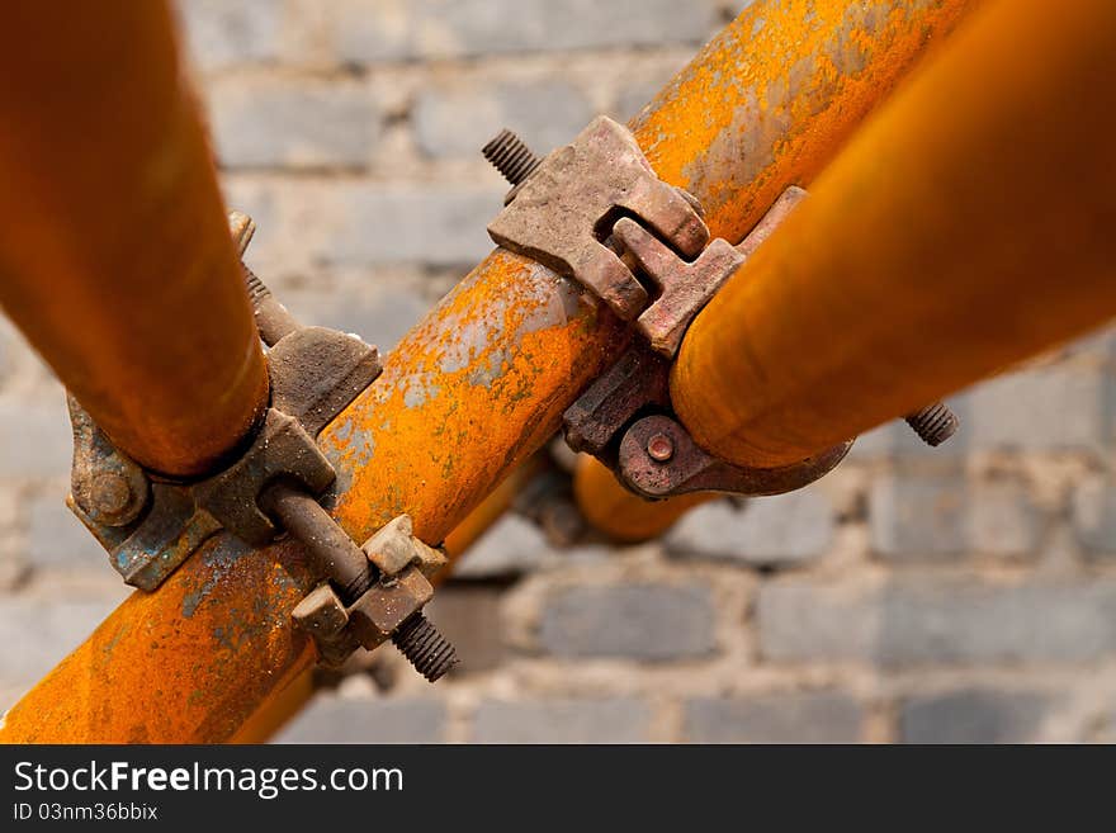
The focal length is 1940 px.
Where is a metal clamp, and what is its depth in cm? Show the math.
Position in the image: (269, 493)
Edge pixels: (71, 398), (455, 657)
Size in pixels = √((455 - 71)² + (657 - 398)²) = 463 px
Physical size ≈ 12.8 cm
Depth = focal length × physical size / size in pixels = 1940 × 12.8 / 463 = 53.6 cm
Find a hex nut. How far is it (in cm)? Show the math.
Position in the image: (388, 606)
Edge pixels: (354, 634), (424, 576)
Size in pixels = √((424 - 354)² + (634 - 576)²) = 91 px
Physical size ≈ 2.5 cm
Depth = focal length × physical size / size in pixels = 1940 × 2.5 / 91 = 53.3 cm
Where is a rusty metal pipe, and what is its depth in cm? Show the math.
Position in the image: (625, 505)
Edge pixels: (573, 490), (680, 517)
Size in pixels = √((680 - 573)² + (517 - 490)²) = 110 px
Physical size ≈ 4.2 cm
Depth = focal length × physical size / size in pixels = 1940 × 4.2 / 110 = 74.1 cm
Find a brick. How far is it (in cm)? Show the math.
Position in the image: (497, 112)
Edge pixels: (415, 123), (594, 109)
Size in pixels = √((594 - 415)² + (123 - 109)²) = 180 px
Physical size ≈ 11.3 cm
Depth = focal length × physical size / size in pixels = 1940 × 11.3 / 180 = 121.8 cm
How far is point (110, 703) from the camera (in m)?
0.54
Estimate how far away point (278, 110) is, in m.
1.23
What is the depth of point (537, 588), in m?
1.22
